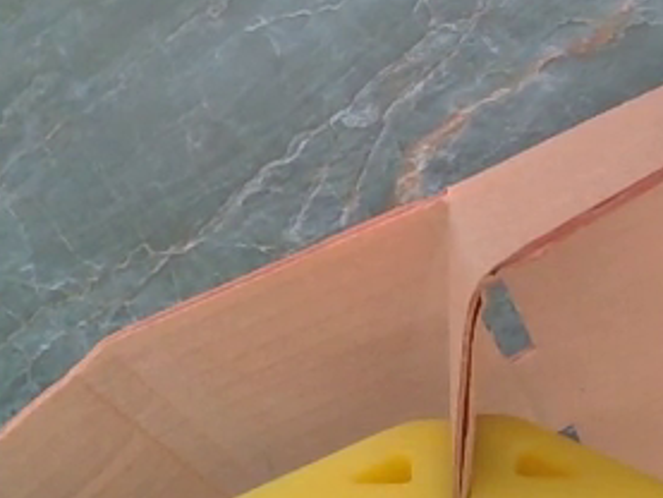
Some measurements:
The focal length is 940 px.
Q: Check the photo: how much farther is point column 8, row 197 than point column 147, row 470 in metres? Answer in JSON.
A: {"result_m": 0.152}
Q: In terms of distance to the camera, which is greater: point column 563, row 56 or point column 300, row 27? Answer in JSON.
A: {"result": "point column 300, row 27"}
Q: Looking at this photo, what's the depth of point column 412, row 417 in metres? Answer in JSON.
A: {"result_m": 0.131}
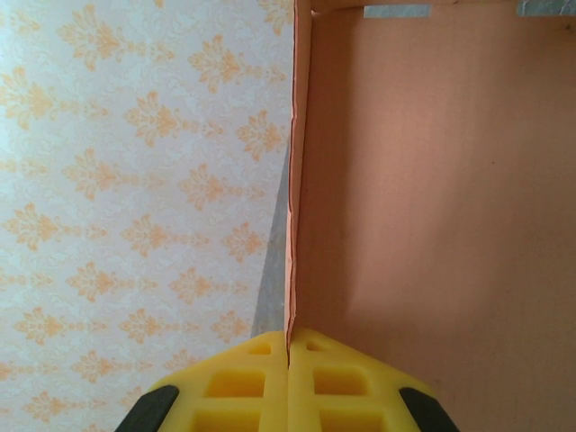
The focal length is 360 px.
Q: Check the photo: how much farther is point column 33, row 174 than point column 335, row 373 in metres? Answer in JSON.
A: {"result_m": 0.312}
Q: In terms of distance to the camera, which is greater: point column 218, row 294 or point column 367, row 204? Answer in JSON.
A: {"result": "point column 218, row 294"}
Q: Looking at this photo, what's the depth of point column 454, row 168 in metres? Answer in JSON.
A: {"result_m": 0.116}
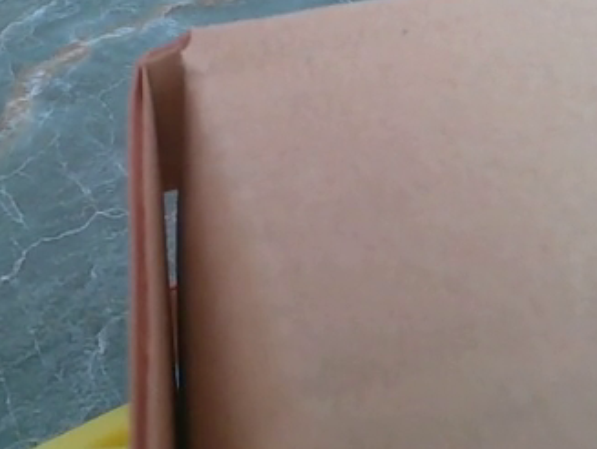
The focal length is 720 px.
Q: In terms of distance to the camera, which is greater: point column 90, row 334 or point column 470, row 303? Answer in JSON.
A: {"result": "point column 90, row 334"}
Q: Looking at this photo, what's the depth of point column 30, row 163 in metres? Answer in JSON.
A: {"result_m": 0.157}
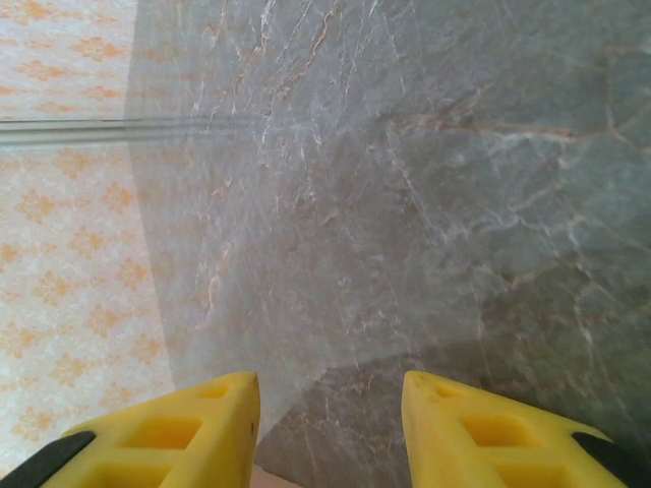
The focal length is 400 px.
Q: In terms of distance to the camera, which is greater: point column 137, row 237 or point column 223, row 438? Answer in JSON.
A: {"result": "point column 137, row 237"}
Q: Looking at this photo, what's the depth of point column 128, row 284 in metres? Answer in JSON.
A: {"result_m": 0.717}
